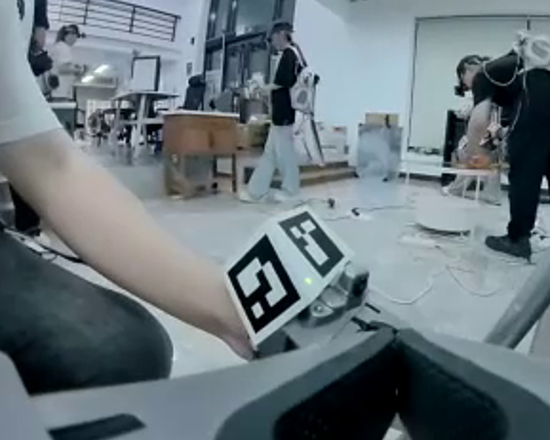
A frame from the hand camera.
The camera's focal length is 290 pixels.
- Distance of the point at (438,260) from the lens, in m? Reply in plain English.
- About 1.27 metres.
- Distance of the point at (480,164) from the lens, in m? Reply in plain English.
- About 1.50 metres.
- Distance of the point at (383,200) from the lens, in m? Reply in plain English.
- About 2.56 metres.
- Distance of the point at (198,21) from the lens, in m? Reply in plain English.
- About 7.10 metres.
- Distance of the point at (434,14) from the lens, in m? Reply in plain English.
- About 3.13 metres.
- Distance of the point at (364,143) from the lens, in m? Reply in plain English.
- About 3.84 metres.
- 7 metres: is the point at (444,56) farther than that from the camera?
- No.
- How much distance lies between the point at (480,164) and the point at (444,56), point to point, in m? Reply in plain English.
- ~2.98 metres
